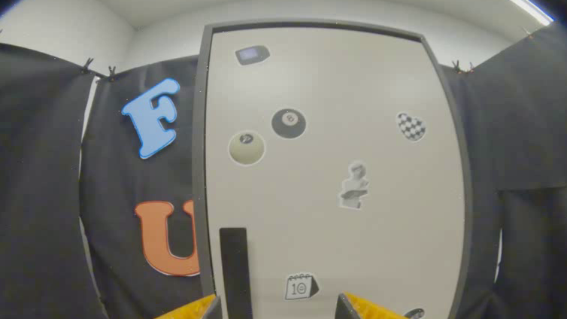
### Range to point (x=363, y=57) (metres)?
0.337 metres.

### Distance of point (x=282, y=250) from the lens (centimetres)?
26.8 centimetres.

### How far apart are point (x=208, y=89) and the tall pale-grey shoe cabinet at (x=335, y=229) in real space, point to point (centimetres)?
27.1 centimetres.

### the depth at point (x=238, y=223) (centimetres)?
27.5 centimetres.

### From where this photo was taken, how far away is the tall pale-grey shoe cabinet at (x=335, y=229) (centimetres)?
27.4 centimetres.

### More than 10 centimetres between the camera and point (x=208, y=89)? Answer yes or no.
Yes.

